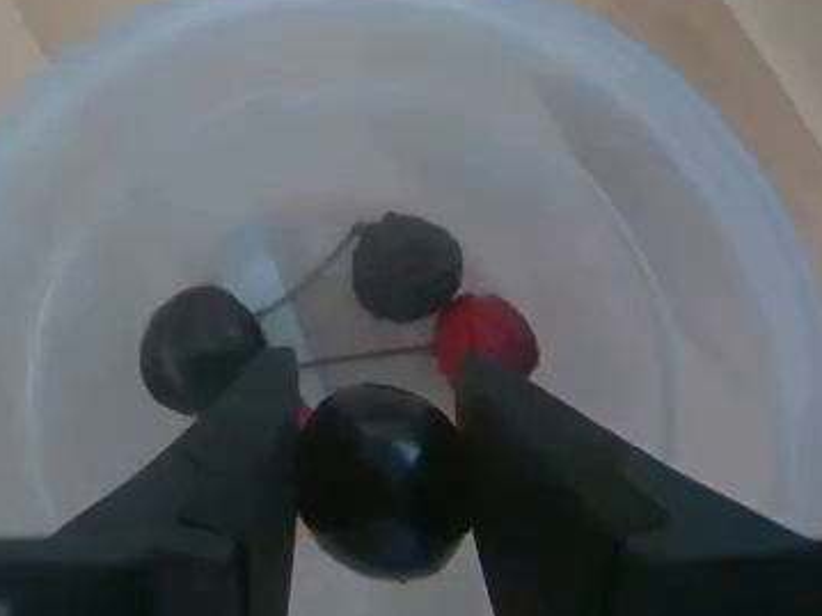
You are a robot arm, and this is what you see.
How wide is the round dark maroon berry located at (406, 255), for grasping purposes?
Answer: 0.022 metres
